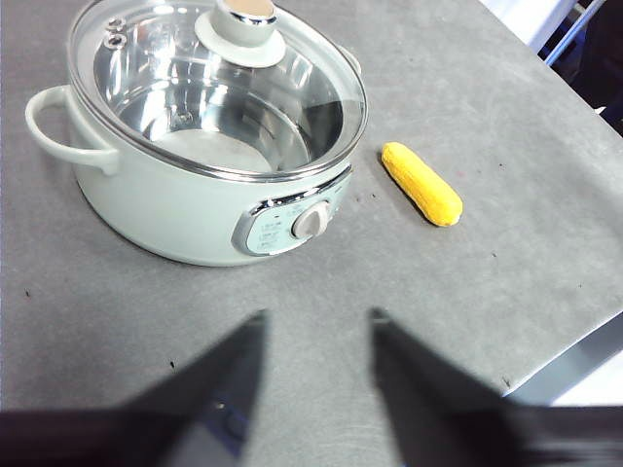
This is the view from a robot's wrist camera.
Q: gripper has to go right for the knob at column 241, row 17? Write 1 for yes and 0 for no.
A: 0
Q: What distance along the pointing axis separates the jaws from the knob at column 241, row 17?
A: 9.1 inches.
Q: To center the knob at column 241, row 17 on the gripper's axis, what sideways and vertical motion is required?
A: Left by 2.1 inches, up by 4.1 inches.
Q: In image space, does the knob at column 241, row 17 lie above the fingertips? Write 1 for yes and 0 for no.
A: 1.
